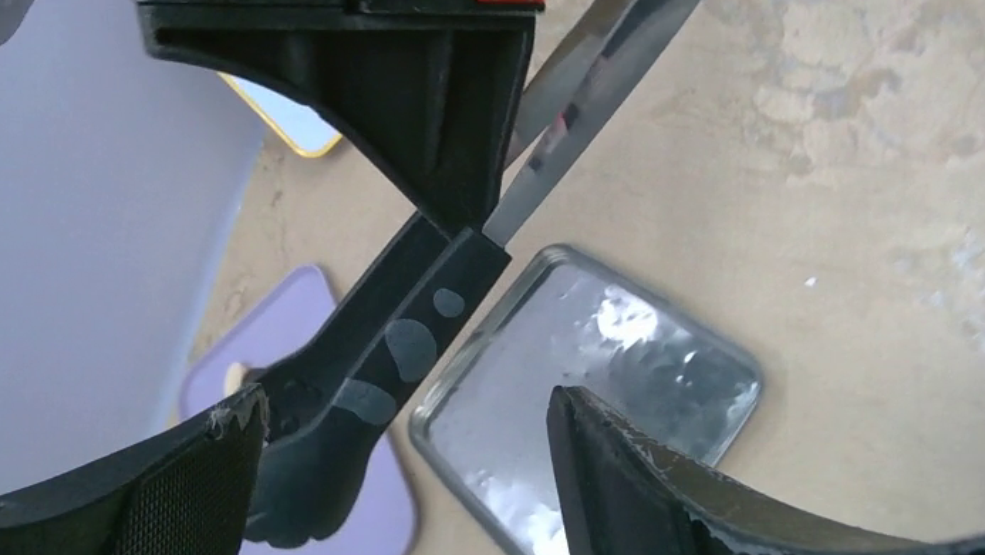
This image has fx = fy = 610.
If a person nudged the metal tin located at (x=579, y=329) into line with the gripper, toward which side of the image would they nudge it? -> Left.
With a forward move of 25 cm, do the fingertips end up beyond where they'd be level with the metal tin located at (x=579, y=329)? -> Yes.
